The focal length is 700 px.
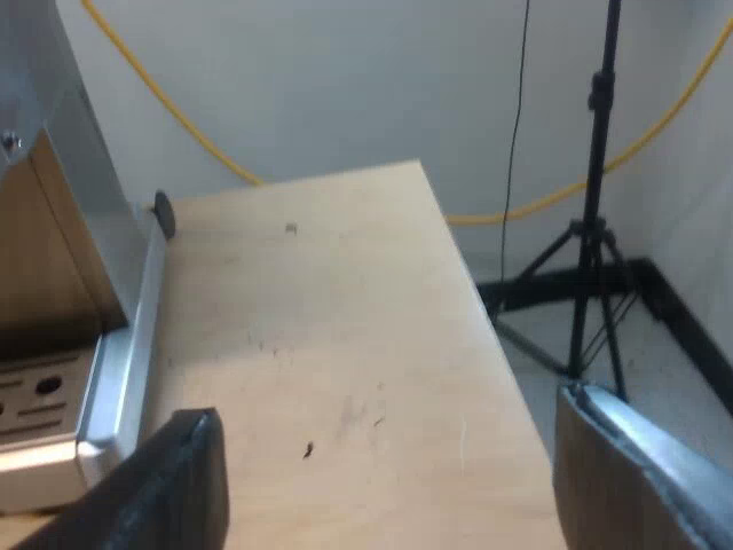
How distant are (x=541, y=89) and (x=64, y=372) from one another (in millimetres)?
1037

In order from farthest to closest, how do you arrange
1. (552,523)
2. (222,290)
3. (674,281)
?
(674,281), (222,290), (552,523)

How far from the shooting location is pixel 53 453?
1.487 ft

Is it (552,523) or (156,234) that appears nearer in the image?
(552,523)

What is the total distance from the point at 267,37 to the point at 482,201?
0.54m

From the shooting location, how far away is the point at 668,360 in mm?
1574

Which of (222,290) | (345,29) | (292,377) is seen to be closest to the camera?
(292,377)

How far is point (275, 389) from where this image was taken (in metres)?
0.56

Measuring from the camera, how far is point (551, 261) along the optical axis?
1634 mm

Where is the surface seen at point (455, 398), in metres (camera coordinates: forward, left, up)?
(0.531, -0.060, -0.084)

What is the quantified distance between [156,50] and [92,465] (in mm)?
836

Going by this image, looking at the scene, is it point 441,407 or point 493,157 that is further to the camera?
point 493,157

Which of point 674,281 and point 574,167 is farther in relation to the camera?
point 674,281

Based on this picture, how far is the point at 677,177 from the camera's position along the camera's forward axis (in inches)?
57.90

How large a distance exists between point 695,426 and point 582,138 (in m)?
0.62

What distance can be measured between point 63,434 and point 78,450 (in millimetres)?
17

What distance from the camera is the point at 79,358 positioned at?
1.709 feet

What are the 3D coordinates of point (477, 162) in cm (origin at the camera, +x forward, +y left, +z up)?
(136.3, -19.5, 24.5)

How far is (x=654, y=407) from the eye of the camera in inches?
58.02

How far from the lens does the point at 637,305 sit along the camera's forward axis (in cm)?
172.4

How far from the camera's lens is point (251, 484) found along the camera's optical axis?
48.8cm

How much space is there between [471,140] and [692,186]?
47.6 cm

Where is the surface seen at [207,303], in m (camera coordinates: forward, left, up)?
(0.652, 0.157, -0.014)
